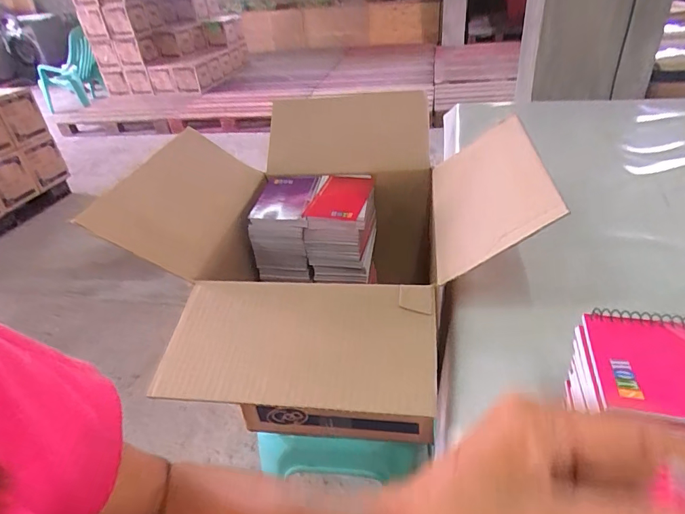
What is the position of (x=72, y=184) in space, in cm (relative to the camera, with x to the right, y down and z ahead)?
(-144.0, -39.0, 231.6)

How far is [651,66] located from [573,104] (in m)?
0.182

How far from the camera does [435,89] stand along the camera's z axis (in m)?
2.408

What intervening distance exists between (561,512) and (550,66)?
3.196 feet

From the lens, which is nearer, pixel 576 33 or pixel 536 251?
pixel 536 251

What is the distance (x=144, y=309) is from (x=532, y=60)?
1.522m

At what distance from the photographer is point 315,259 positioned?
62.7 cm

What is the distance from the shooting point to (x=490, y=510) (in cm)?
17.7

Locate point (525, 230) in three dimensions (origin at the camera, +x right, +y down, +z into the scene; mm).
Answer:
(171, -25, 405)

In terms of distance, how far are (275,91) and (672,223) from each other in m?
2.526

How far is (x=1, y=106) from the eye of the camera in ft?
6.286

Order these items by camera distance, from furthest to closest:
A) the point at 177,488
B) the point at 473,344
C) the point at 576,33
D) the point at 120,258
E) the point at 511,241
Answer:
the point at 120,258, the point at 576,33, the point at 473,344, the point at 511,241, the point at 177,488

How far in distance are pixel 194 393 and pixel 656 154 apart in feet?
2.505

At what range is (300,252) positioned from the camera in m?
0.625

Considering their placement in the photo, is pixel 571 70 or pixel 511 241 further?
pixel 571 70

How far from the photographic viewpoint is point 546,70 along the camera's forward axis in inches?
36.53

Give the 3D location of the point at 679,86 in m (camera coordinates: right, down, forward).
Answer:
(0.726, -0.368, 0.935)

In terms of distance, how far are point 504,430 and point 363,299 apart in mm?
266

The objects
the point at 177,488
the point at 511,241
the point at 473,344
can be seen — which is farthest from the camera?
the point at 473,344

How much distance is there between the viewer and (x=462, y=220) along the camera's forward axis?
1.678ft

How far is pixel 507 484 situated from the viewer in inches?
6.98

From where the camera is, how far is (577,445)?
171 millimetres
